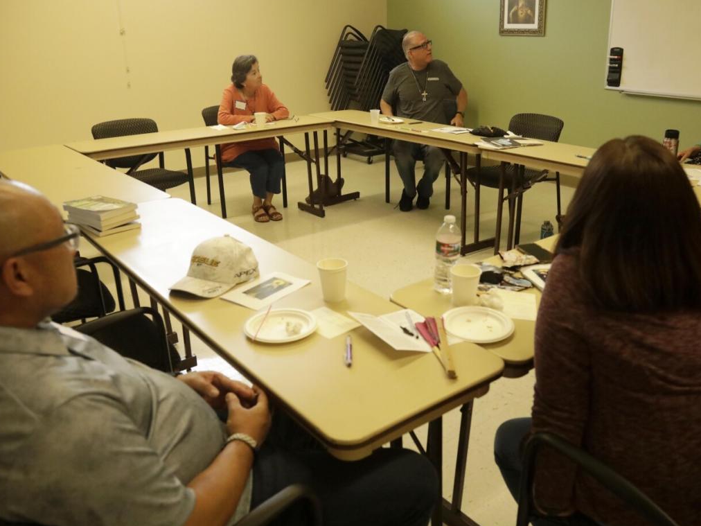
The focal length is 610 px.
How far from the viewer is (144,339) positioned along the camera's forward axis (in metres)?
1.86

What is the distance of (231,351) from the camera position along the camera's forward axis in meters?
1.42

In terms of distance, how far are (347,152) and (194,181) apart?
60.9 inches

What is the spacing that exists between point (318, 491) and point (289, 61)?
19.0ft

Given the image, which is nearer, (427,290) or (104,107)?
(427,290)

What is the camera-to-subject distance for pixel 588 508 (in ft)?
3.70

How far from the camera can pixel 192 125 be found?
5962mm

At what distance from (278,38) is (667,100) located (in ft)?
12.3

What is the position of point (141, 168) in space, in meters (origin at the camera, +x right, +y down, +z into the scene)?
(-1.96, -0.89, 5.79)

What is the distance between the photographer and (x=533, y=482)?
118 cm

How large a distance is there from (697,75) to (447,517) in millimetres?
4017

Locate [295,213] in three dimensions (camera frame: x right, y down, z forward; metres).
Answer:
(-0.44, -0.40, 4.89)

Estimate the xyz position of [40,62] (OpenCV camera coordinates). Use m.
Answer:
(-2.58, -1.67, 5.16)

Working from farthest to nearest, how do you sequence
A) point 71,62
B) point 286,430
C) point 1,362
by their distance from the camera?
point 71,62
point 286,430
point 1,362

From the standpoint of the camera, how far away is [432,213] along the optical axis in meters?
4.73

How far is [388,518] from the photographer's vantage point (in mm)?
1250

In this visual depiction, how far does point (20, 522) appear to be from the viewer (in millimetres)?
904

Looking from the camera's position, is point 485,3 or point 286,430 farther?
point 485,3

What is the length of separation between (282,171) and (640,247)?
3.95 metres

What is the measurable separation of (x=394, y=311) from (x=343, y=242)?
2590 millimetres

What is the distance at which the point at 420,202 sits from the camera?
4.87 metres

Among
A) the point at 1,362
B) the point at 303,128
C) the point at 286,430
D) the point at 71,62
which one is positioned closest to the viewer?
the point at 1,362

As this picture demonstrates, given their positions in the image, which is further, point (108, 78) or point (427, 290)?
point (108, 78)
